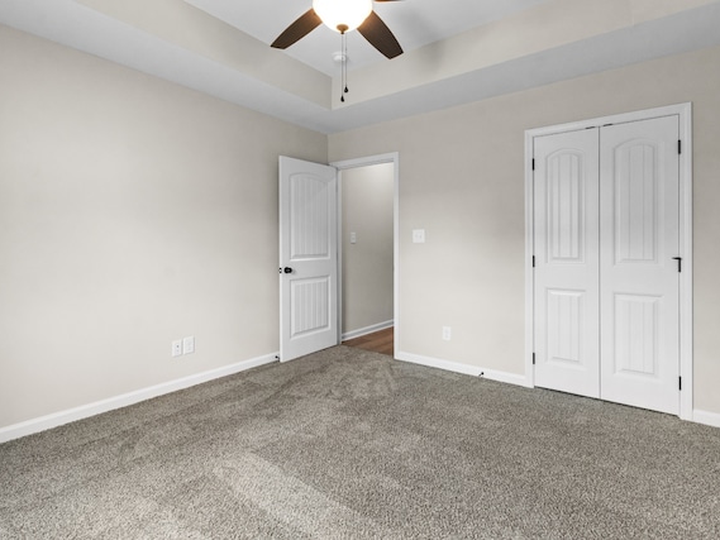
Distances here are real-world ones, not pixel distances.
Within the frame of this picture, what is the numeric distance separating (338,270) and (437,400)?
1.99m

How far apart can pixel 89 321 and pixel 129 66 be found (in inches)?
69.1

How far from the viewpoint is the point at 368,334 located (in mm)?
5054

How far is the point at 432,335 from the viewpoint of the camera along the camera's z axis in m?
3.73

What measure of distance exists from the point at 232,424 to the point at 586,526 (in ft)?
6.35

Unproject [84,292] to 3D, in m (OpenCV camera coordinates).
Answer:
(-1.78, 0.15, 2.61)

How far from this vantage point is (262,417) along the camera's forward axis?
2.63 meters

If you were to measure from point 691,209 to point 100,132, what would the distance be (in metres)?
3.81

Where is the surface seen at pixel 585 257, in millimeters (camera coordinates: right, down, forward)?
(1623, -91, 2913)

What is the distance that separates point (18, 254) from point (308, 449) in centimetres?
200

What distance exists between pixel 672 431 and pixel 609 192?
1.56 meters

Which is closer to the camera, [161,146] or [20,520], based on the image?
[20,520]

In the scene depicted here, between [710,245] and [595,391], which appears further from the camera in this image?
[595,391]

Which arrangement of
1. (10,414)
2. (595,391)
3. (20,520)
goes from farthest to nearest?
(595,391) → (10,414) → (20,520)

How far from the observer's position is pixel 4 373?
2318mm

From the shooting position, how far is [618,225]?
2774 mm

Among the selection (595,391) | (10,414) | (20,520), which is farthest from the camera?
(595,391)

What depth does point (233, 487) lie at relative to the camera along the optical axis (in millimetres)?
1862

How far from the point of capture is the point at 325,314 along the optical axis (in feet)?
14.3

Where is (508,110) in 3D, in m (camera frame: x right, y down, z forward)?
(1.18, -1.27, 3.23)

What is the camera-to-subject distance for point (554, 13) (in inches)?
96.8

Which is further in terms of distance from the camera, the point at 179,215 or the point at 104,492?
the point at 179,215

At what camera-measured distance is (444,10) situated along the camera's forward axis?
258 cm
